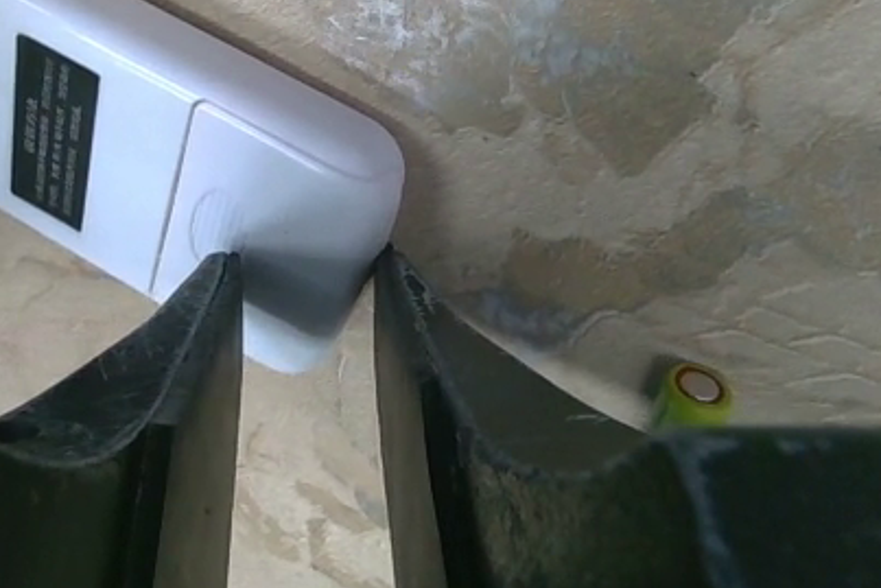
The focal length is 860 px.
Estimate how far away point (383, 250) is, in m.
0.143
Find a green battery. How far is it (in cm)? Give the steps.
Location: (691, 398)
Endpoints: (659, 395), (731, 395)
Span in pixels = 731 − 659 = 72 px
Real span ≈ 1.1 cm
Distance from the camera = focal length × real span / span in pixels = 860 × 1.1 / 72 = 13.1 cm
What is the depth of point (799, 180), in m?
0.116
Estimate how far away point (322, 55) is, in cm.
14.2
